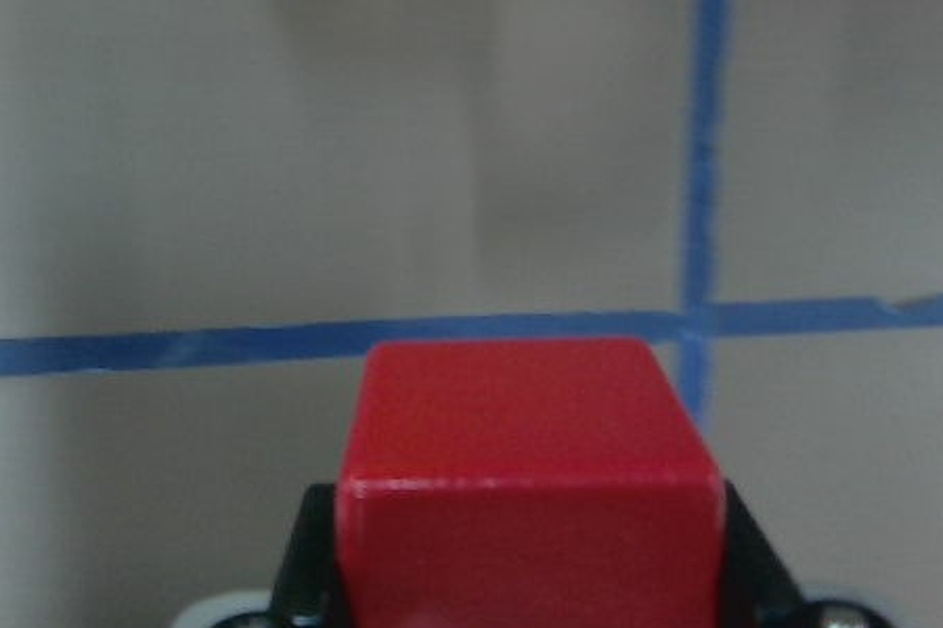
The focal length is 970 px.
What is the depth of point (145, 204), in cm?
24.9
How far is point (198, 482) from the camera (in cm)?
25.8
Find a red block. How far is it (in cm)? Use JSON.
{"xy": [529, 501], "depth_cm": 12.9}
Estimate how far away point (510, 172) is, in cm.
25.9
